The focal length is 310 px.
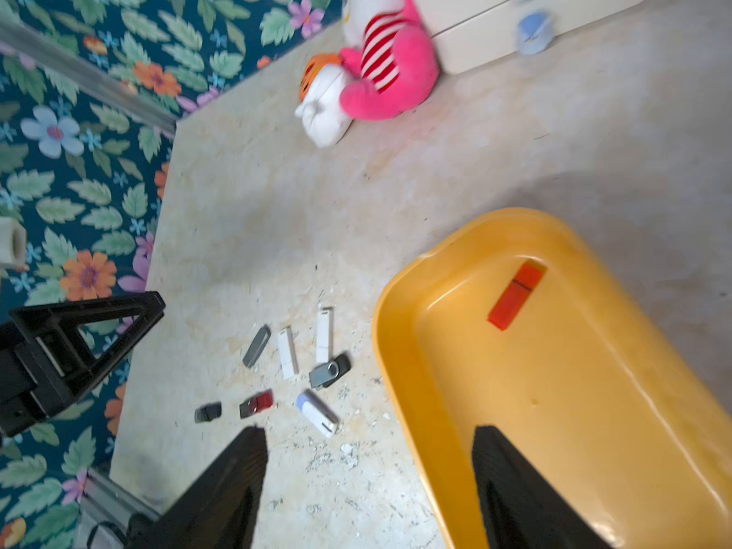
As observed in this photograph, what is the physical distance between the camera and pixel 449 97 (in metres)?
0.337

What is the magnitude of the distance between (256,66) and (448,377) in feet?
2.028

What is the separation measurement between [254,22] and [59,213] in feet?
1.663

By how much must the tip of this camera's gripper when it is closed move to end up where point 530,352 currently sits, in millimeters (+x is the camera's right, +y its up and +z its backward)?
(133, -9, -155)

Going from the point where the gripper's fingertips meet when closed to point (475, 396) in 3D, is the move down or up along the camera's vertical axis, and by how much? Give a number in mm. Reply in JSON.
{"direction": "down", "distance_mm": 48}

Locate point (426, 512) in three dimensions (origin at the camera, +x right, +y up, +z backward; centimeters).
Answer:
(5.2, -19.3, -27.3)

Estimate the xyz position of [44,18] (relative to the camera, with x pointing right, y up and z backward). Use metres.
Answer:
(-0.555, 0.410, -0.506)

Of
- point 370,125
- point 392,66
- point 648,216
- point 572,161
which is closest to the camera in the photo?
point 648,216

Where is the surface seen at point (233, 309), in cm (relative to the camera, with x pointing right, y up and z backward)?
(-20.5, -4.9, -47.1)

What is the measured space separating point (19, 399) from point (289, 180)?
0.358 m

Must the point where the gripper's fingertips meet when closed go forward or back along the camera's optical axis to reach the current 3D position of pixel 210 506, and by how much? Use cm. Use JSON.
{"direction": "back", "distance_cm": 3.3}

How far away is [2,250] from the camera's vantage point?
191 millimetres

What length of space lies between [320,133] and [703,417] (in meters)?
0.395

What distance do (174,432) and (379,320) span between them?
1.458ft

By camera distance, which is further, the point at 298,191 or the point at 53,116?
the point at 53,116

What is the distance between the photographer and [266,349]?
41.5cm

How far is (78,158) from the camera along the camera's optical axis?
1.971 ft

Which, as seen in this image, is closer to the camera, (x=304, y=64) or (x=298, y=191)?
(x=298, y=191)

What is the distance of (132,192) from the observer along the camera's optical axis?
0.673 meters

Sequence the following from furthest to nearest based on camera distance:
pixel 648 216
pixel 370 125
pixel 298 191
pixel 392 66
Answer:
pixel 298 191, pixel 370 125, pixel 392 66, pixel 648 216

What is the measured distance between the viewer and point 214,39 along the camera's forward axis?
0.535 meters

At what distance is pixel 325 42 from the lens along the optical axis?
18.88 inches

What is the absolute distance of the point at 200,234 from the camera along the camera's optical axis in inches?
22.72

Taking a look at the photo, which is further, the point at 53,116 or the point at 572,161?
the point at 53,116

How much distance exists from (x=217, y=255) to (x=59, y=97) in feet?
1.480

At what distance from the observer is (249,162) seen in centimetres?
53.0

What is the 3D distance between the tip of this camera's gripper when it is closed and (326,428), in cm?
26.1
